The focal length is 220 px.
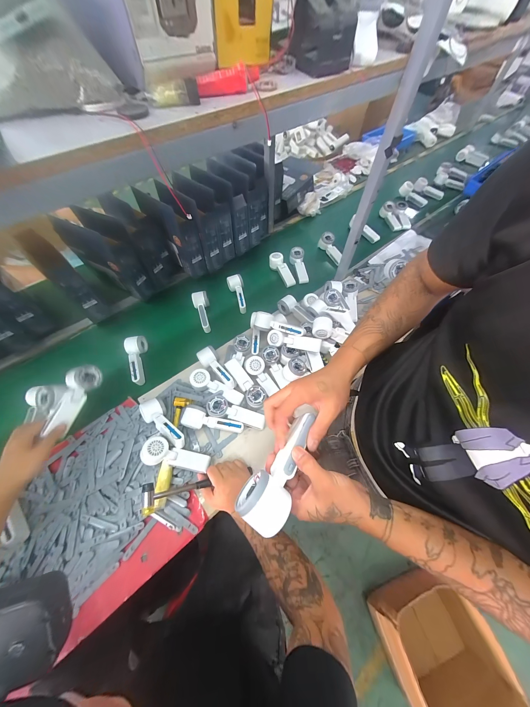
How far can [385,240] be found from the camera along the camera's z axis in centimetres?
109.1

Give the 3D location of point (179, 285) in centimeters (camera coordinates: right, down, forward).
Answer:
(-34.2, -27.2, 89.7)

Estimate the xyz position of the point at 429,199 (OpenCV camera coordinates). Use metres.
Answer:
(0.941, -0.881, 1.285)

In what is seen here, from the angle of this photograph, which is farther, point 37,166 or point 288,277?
point 288,277

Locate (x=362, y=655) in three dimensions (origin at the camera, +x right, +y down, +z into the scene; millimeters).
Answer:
(398, 1228, 912)

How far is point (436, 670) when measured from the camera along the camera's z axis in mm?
878

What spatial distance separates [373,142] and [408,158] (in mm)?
279

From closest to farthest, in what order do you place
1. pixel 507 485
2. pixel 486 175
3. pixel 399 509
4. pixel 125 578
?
pixel 507 485, pixel 399 509, pixel 125 578, pixel 486 175

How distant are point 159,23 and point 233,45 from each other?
0.487 ft

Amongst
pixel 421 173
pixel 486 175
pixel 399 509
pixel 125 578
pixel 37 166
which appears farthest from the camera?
pixel 421 173

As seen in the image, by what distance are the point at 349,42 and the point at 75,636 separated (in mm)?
1173

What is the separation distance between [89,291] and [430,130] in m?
2.43

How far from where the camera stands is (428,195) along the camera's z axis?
1293 mm

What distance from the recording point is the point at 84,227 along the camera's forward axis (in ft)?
2.08

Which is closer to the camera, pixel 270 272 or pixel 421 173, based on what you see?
pixel 270 272

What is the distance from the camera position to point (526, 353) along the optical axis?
0.600 ft

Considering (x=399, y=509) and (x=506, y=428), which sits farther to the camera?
(x=399, y=509)

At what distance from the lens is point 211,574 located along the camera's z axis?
62.2 centimetres

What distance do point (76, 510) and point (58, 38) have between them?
2.592ft

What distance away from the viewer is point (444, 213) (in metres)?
1.18

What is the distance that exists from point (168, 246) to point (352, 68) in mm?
696

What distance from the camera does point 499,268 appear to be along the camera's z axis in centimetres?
21.3

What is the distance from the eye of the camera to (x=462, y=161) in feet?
4.87
